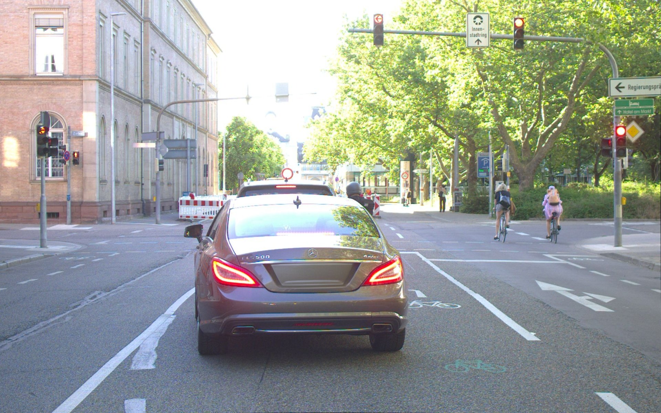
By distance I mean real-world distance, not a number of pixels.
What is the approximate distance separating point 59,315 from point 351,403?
7.00 m

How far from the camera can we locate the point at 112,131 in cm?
5073

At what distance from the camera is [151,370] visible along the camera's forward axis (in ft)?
32.2

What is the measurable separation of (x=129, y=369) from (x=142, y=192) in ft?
158

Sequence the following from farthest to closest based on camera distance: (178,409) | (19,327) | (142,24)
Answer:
(142,24), (19,327), (178,409)

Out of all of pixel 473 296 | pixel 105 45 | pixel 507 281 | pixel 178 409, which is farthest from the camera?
pixel 105 45

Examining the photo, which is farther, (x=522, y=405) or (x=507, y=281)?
(x=507, y=281)

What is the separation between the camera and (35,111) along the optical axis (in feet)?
159

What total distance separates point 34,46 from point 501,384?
4216cm

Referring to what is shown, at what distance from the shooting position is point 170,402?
27.6 ft

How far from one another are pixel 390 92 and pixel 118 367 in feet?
222

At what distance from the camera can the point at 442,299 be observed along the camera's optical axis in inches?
627

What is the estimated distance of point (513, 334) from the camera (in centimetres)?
1225

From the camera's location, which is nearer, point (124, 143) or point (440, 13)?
point (124, 143)

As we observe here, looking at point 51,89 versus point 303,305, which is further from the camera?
point 51,89

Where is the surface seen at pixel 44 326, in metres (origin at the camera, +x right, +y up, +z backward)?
(-3.22, -1.40, -13.39)

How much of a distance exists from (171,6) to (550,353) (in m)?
58.1

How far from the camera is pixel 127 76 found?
53.9 meters

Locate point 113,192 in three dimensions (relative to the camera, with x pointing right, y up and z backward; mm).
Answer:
(-9084, 422, -49846)

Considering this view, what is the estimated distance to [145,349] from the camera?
36.7ft

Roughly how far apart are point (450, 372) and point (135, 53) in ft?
155

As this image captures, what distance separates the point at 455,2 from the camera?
173 ft

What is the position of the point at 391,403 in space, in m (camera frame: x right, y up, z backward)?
(0.45, -1.41, -8.34)
